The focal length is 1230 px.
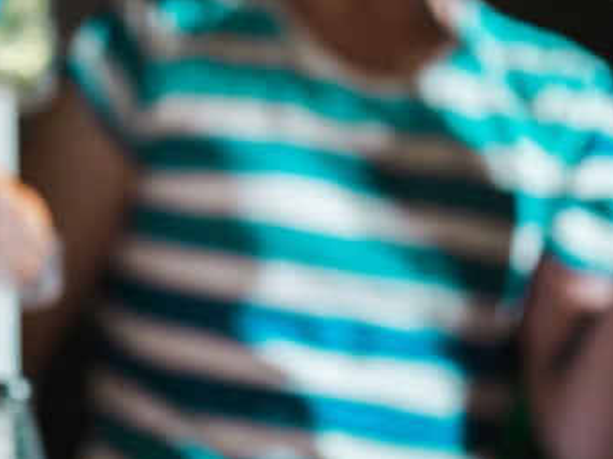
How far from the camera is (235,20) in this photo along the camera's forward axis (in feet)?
4.50

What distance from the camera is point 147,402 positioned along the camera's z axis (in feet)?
4.10

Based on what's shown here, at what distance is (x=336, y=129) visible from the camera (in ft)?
4.27

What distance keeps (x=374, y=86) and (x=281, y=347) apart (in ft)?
1.03

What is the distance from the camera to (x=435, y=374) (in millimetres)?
1240

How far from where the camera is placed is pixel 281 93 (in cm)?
131

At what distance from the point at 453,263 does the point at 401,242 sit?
58 millimetres

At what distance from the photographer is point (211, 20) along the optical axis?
1.38 meters

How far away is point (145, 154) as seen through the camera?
1.33 m

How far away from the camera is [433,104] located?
1322 millimetres

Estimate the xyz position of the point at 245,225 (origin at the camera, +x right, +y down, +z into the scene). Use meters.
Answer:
(-0.06, 0.00, 1.24)

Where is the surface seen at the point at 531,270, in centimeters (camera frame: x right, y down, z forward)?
(24, 4, 133)

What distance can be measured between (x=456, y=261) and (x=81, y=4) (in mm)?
1479

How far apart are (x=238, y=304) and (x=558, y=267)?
338mm

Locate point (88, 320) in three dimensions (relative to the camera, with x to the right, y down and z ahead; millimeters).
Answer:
(-346, 145, 1949)

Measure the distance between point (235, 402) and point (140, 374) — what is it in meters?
0.12

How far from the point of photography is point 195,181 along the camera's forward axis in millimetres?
1276

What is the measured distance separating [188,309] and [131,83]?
282mm
